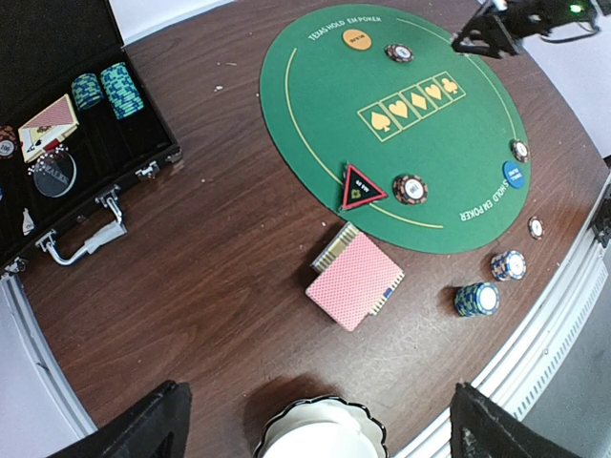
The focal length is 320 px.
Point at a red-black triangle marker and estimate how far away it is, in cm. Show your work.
Position in the image: (361, 191)
Edges: (345, 186), (383, 191)
Size in the image = sqrt((383 - 345)**2 + (191 - 186)**2) = 38 px
Real size ~ 4.9 cm
Distance from the camera = focal length * real size / size in the image = 320 * 4.9 / 38 = 41.3 cm
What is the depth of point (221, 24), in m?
0.426
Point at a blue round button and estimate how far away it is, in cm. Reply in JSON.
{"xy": [512, 171], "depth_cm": 45.9}
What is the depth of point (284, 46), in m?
0.433
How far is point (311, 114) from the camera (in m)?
0.409
